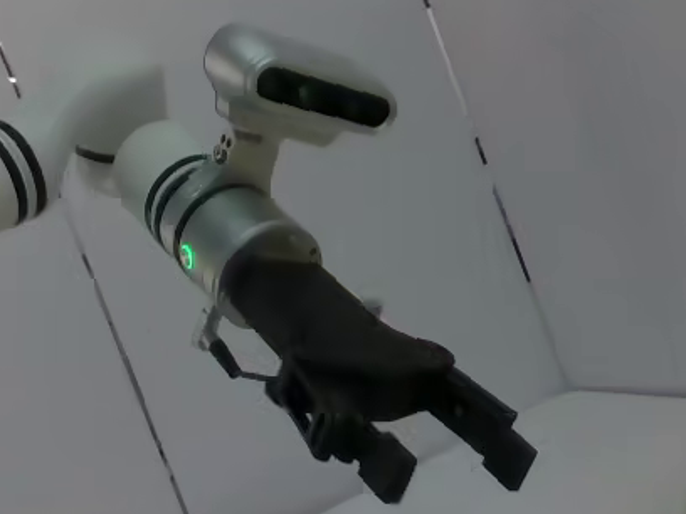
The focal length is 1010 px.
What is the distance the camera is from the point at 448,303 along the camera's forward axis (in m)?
1.02

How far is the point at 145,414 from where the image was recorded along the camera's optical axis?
924 millimetres

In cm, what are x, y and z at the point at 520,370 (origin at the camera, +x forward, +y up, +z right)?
(103.9, -11.7, 18.2)

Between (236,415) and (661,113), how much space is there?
462mm

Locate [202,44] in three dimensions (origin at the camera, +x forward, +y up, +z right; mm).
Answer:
(945, 196, -129)

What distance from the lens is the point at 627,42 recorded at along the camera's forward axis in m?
0.78

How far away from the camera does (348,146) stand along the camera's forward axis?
987 millimetres

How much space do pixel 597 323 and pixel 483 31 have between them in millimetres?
296

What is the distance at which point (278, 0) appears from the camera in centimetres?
96.8

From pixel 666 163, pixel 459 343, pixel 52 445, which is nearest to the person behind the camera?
pixel 666 163

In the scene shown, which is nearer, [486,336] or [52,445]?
[52,445]

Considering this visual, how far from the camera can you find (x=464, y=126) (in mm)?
1026

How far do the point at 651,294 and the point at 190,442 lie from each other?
1.413 ft

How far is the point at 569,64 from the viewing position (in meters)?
0.85

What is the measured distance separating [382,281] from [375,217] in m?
0.06

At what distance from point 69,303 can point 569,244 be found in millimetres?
458

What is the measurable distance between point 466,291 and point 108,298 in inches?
13.78

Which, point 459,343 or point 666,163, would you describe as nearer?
point 666,163

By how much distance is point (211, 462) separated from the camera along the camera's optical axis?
0.94 meters

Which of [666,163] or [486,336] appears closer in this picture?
[666,163]

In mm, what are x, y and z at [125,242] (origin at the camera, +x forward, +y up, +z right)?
(921, 13, -195)

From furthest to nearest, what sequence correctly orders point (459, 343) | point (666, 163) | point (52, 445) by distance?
point (459, 343)
point (52, 445)
point (666, 163)

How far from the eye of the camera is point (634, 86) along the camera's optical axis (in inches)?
31.20
